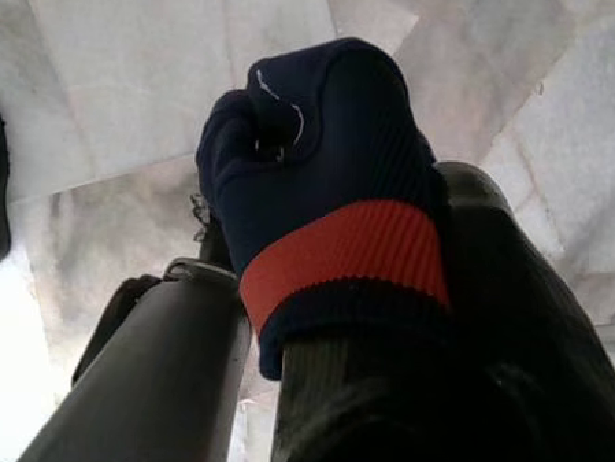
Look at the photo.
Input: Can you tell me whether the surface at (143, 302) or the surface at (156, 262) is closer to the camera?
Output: the surface at (143, 302)
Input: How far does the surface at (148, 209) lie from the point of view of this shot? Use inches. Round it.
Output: 26 inches
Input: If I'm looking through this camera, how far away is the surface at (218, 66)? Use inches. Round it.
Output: 24 inches
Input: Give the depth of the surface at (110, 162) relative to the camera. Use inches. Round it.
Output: 25 inches
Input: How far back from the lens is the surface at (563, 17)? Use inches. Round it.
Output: 25 inches
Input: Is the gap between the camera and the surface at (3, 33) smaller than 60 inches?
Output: yes
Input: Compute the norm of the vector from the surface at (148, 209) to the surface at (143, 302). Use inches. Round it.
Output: 16 inches
